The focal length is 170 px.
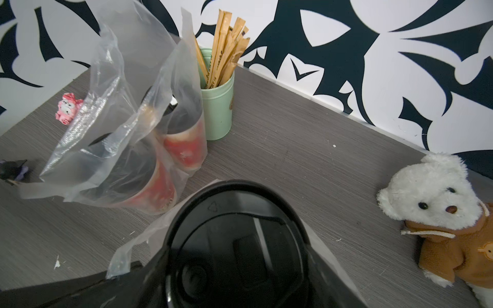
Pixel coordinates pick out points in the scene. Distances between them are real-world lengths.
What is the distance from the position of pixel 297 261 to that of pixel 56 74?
2.417ft

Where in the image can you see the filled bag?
(119, 119)

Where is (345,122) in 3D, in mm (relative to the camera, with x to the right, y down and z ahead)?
(299, -85, 478)

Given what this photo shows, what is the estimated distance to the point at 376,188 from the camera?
402 mm

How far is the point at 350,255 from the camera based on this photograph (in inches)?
13.39

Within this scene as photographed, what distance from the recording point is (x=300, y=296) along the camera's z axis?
0.080 meters

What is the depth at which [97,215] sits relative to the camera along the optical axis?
0.347 metres

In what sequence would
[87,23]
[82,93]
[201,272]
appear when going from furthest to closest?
[87,23] > [82,93] > [201,272]

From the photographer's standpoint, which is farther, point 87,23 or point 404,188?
point 87,23

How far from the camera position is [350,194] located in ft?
1.285

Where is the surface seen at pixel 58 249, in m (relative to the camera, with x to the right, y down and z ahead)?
(-0.330, 0.162, 0.319)

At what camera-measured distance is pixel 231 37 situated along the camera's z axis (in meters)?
0.283

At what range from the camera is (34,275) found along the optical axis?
0.988 feet

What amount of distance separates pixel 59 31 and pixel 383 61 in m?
0.819

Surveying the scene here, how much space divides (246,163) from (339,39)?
34.4 cm

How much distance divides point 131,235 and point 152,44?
0.315 m

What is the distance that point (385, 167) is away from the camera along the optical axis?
0.424 metres

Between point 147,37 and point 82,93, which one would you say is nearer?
point 147,37
